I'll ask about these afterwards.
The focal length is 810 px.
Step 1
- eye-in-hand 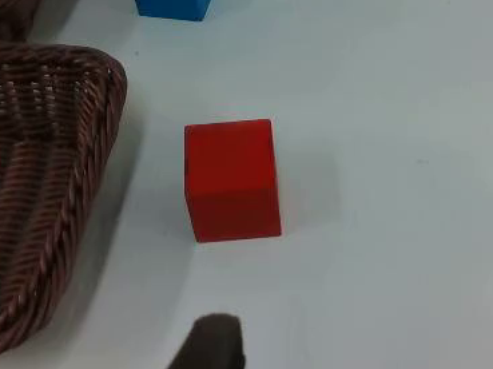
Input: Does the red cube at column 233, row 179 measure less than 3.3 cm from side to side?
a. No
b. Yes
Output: a
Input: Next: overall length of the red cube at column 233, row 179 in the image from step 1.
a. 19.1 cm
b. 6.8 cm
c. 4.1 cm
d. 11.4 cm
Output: b
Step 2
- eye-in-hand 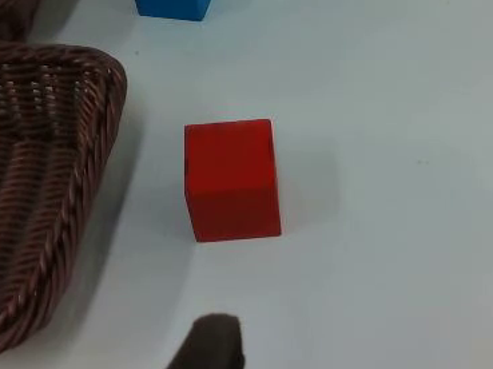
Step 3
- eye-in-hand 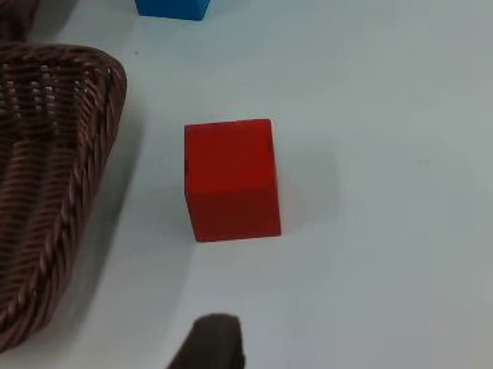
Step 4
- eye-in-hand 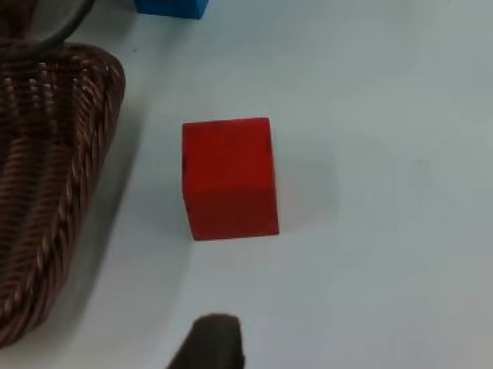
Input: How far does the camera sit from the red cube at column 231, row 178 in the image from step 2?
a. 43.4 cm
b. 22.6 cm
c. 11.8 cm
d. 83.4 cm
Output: a
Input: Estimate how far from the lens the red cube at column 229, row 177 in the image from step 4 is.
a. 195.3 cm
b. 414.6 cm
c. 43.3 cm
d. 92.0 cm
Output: c
